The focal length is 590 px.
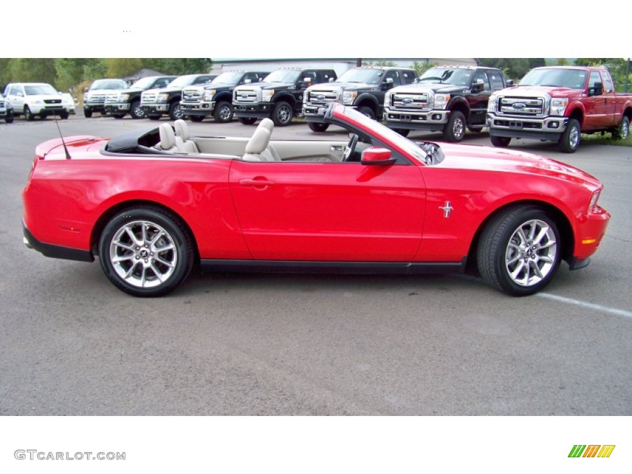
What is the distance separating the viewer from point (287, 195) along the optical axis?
4.51 m

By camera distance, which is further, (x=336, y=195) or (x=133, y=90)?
(x=133, y=90)

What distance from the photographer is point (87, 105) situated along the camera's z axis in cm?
2614

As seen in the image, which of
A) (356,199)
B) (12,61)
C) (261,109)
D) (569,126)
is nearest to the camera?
(356,199)

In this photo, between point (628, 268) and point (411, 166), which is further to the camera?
point (628, 268)

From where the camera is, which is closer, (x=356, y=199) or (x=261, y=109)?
(x=356, y=199)

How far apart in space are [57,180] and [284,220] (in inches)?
71.8

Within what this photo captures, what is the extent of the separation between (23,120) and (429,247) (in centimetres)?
2825

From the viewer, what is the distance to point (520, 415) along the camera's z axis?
10.2ft

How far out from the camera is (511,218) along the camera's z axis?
14.9 feet

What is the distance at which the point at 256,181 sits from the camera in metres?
4.52

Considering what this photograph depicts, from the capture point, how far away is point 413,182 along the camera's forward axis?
14.7ft

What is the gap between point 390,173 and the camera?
4520 mm

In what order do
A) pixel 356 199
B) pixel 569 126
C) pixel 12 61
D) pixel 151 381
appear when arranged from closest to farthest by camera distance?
pixel 151 381 → pixel 356 199 → pixel 12 61 → pixel 569 126

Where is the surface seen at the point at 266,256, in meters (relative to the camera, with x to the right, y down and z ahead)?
(-0.39, 0.15, 4.65)

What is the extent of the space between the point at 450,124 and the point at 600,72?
3.82m

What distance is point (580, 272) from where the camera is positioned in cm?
529

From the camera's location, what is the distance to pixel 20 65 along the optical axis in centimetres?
1046

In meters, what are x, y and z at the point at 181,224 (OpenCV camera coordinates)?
(-1.05, -0.10, 4.64)

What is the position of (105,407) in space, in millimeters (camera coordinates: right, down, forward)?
(-1140, 920, 3195)

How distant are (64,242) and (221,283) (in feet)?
4.26

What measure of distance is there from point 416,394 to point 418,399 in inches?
2.0

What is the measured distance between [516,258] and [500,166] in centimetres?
75
